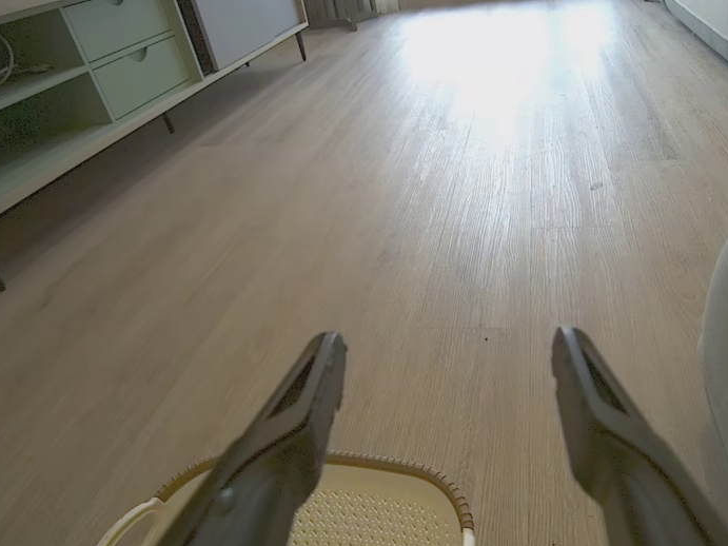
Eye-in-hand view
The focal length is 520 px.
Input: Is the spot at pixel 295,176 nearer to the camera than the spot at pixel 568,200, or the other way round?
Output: the spot at pixel 568,200
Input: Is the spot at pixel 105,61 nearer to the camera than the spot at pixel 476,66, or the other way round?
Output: the spot at pixel 105,61
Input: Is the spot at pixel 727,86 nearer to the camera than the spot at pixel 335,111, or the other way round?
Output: the spot at pixel 727,86
